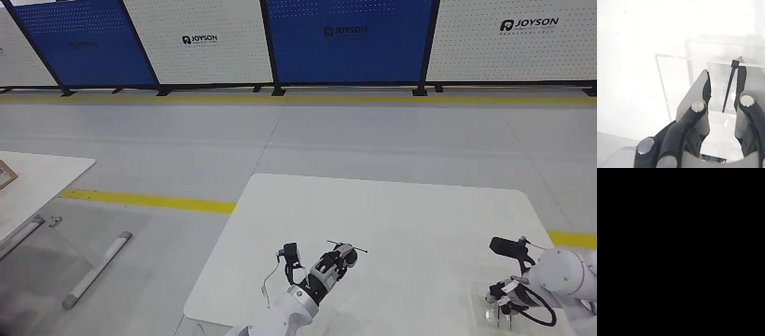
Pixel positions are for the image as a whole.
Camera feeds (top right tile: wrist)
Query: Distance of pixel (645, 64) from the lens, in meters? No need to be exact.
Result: about 0.18 m
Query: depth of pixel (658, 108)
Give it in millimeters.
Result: about 218 mm
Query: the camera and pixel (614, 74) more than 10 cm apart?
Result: yes
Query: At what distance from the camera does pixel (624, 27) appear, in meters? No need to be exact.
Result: about 0.17 m
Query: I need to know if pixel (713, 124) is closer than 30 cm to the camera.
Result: yes
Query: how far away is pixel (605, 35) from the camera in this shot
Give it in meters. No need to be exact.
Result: about 0.19 m
